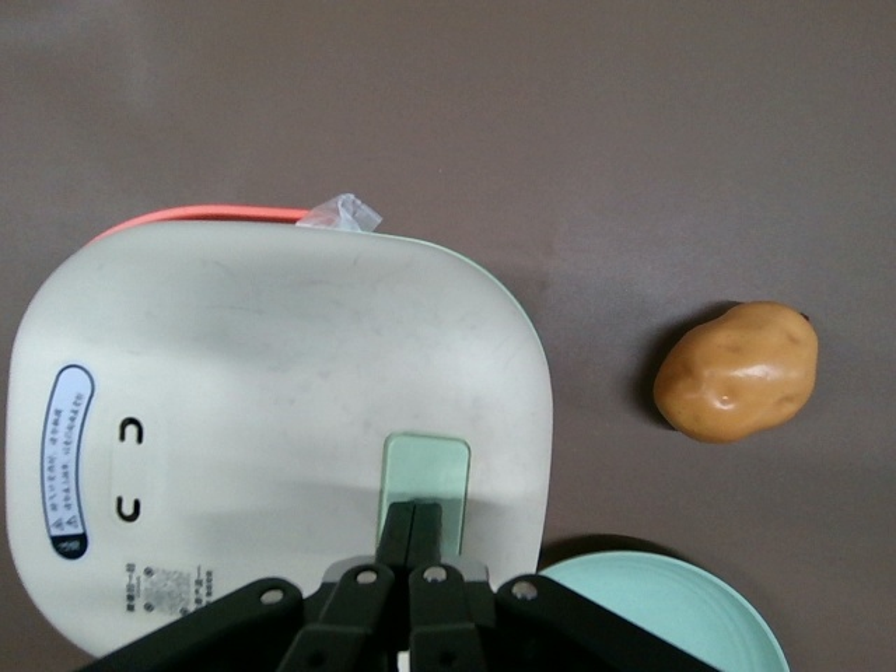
how long is the thing, the orange-brown potato at pixel 737,370
I need it in centimeters. Roughly is fine. Just the number.
Answer:
9
What depth would a depth sensor at the camera report for the pale green button at pixel 427,466? I need it in centimeters. Roughly is fine. Just the number.
Answer:
16
need width of the orange-brown potato at pixel 737,370
I need it in centimeters. Roughly is fine. Just the number.
Answer:
6
which one is more distant the pale green plate at pixel 658,616 or the orange-brown potato at pixel 737,370
Answer:
pale green plate
